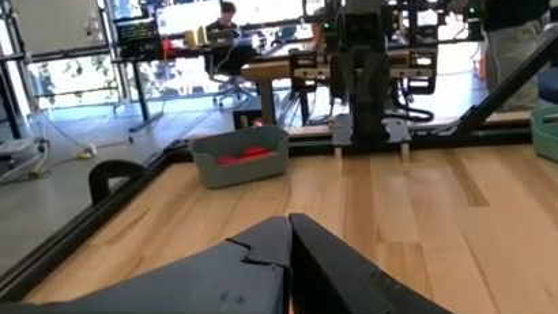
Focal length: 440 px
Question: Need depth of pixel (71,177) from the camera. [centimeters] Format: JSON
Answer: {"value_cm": 336.2}

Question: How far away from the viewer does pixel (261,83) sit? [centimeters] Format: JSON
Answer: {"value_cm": 211.2}

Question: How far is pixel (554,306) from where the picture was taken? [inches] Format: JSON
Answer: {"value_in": 14.3}

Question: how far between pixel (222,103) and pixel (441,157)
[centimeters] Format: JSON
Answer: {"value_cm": 409.9}

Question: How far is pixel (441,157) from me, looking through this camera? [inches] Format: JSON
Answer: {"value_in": 27.5}

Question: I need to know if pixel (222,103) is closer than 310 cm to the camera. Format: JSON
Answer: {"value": false}

